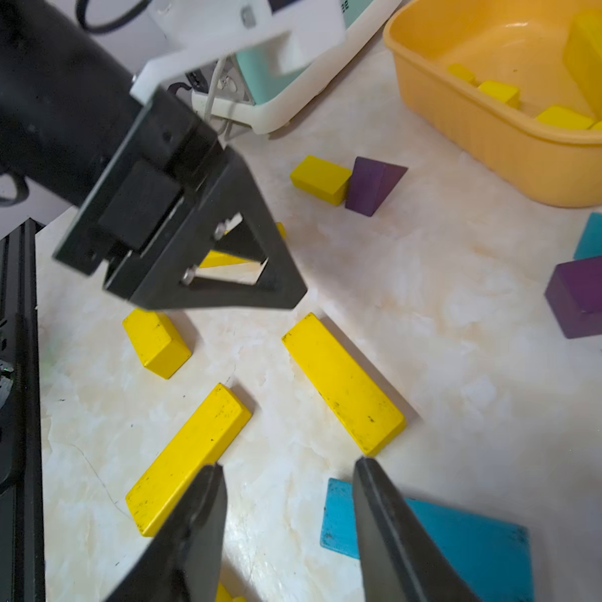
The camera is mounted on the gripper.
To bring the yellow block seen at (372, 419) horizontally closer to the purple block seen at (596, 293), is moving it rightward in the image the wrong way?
No
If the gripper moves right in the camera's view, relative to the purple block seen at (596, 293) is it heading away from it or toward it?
Toward it
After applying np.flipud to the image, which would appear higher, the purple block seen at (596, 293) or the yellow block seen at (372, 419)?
The yellow block
